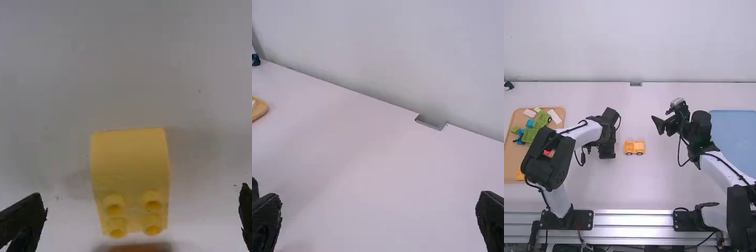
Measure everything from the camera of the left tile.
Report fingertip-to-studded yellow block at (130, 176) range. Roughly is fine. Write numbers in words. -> Twenty-three millimetres
